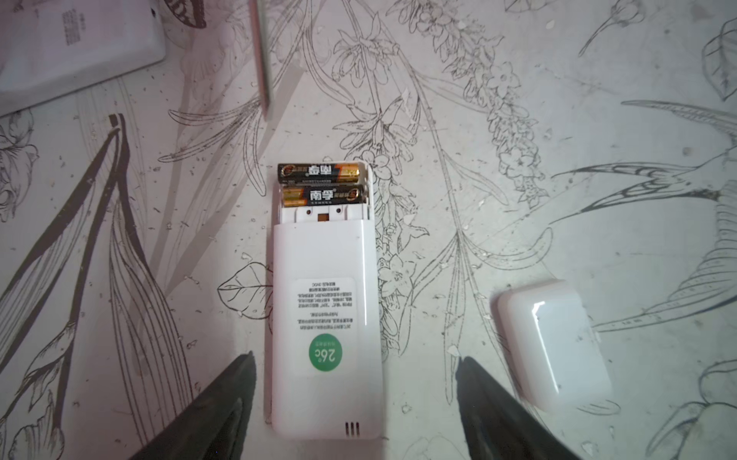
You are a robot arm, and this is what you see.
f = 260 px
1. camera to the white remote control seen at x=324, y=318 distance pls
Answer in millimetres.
124 mm
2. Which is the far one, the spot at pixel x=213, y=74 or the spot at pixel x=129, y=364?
the spot at pixel x=213, y=74
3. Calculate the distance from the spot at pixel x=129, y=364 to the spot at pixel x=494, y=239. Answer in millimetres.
213 mm
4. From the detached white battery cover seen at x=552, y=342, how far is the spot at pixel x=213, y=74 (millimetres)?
241 mm
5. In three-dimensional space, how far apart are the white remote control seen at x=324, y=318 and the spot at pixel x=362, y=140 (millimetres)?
98 mm
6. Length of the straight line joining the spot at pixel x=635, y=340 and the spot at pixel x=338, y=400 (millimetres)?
155 mm
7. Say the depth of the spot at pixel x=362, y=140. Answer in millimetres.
158 mm
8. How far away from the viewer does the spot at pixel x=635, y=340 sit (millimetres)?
134 mm
